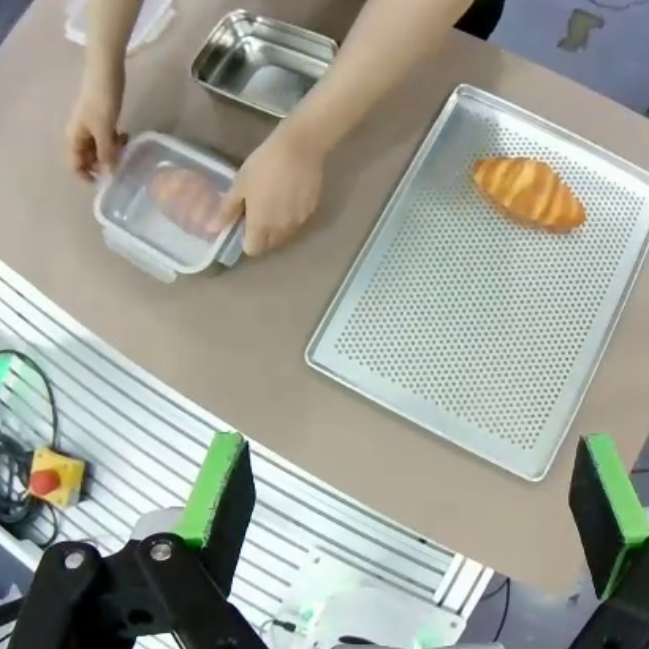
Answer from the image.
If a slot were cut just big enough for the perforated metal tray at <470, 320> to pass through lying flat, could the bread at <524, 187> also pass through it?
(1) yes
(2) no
(1)
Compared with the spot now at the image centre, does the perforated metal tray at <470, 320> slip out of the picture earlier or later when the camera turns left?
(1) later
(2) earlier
(2)
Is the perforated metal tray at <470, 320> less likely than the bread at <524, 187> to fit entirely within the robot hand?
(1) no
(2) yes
(2)
